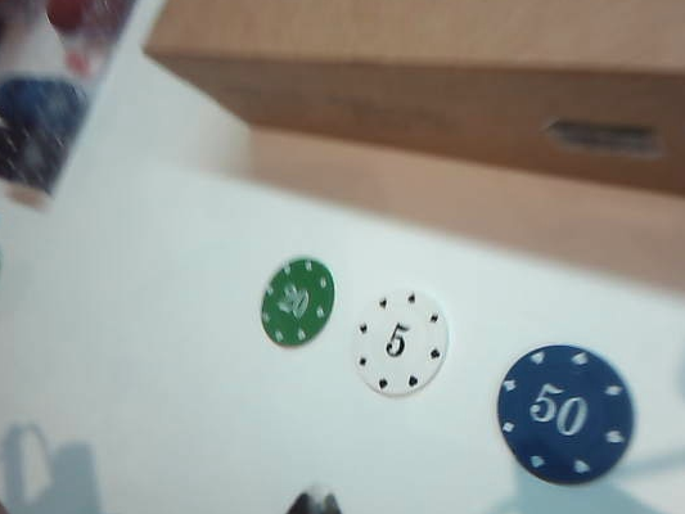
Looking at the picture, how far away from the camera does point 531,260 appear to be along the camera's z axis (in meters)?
0.188

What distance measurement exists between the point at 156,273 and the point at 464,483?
20.3 centimetres

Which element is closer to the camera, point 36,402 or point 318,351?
point 318,351

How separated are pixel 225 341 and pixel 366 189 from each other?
93mm

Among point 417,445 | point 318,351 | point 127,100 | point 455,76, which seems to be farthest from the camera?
point 127,100

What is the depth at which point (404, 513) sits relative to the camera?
18.5 cm

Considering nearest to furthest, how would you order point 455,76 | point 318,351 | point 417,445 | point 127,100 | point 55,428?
point 455,76 < point 417,445 < point 318,351 < point 55,428 < point 127,100

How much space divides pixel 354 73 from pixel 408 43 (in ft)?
0.078

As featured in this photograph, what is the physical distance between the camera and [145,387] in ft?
0.946

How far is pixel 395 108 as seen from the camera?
0.635ft

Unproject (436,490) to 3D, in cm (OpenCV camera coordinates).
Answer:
(2.9, 7.3, 18.2)

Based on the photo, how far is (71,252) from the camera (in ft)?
1.241

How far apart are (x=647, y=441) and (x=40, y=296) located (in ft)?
1.179

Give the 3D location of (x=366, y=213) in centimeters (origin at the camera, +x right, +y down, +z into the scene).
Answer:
(1.0, -1.8, 23.8)

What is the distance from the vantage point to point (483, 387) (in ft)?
0.601

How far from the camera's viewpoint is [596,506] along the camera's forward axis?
0.153 meters

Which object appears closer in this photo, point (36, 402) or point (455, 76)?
point (455, 76)

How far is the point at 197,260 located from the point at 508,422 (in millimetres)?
180

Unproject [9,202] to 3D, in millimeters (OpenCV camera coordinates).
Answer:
(-254, -42, 463)

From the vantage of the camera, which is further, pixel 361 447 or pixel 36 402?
pixel 36 402

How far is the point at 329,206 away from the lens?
0.252 m

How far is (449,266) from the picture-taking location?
0.206 metres

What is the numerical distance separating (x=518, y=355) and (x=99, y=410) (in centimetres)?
22.4
